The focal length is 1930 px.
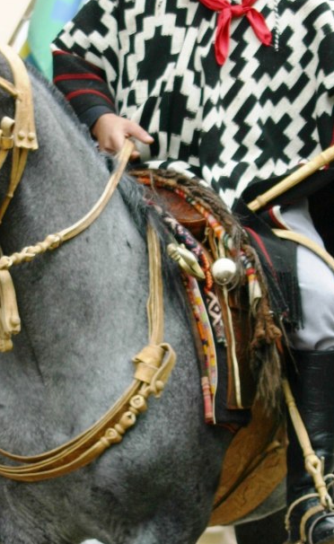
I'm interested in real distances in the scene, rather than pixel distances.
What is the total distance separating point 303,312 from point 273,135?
0.56 metres

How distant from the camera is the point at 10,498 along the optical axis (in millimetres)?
5299

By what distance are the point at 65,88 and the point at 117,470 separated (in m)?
1.39

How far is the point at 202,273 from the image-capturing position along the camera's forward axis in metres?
5.40

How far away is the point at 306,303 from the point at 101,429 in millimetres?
947

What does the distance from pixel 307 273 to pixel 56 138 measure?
3.24ft

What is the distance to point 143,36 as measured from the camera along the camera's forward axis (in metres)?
5.93

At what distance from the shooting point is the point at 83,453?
504 centimetres

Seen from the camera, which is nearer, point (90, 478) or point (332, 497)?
point (90, 478)

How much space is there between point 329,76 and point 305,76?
4.4 inches

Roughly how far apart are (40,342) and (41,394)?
0.48ft

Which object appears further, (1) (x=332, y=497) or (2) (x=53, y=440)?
(1) (x=332, y=497)

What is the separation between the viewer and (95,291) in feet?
17.0

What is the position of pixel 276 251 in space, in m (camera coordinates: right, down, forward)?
(0.33, -0.06, 5.74)

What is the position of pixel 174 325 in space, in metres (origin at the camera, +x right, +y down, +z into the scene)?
(0.02, 0.15, 5.32)

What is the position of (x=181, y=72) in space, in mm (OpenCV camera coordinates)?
(44, -601, 5854)

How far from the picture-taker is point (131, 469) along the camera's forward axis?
5097 mm

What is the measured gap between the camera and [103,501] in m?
5.13

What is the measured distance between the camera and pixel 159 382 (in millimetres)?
5127

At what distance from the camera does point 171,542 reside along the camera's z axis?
5.18 metres

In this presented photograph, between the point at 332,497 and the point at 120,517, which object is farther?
the point at 332,497
